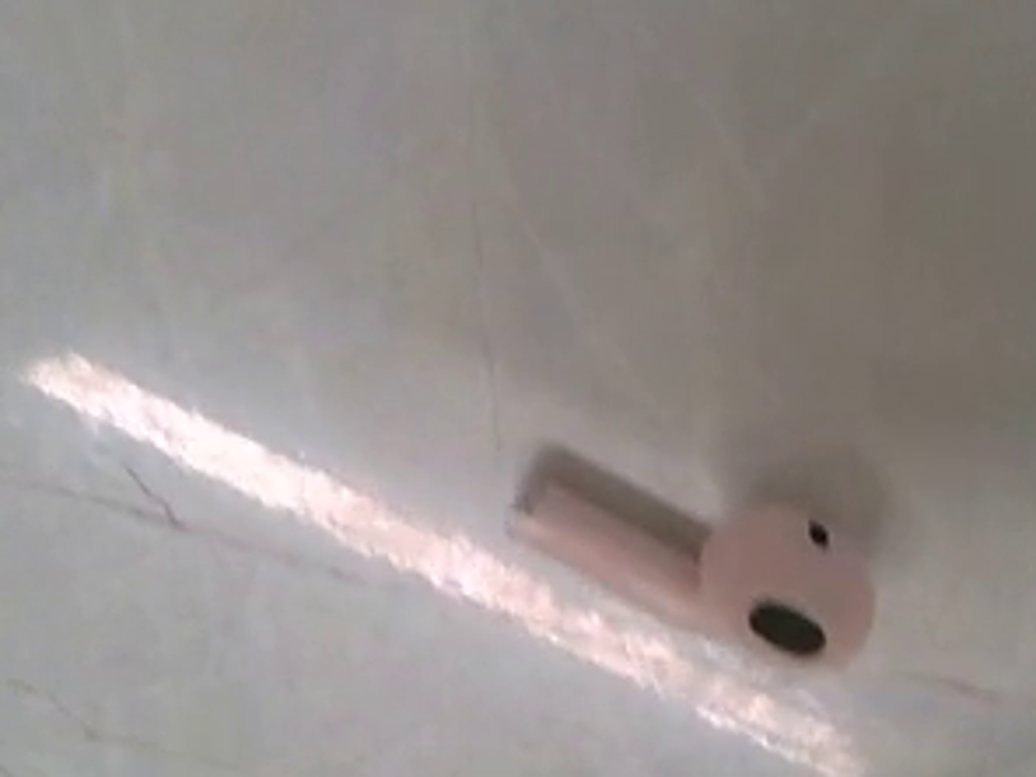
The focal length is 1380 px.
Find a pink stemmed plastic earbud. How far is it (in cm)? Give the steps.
Location: (775, 586)
Edges: (529, 492), (872, 614)
Apparent size = √((872 - 529)² + (614 - 492)²) = 364 px
Physical size ≈ 3.3 cm
Depth = focal length × physical size / apparent size = 1380 × 3.3 / 364 = 12.5 cm
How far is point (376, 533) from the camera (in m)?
0.131
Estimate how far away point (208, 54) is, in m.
0.117
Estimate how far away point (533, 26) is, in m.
0.112
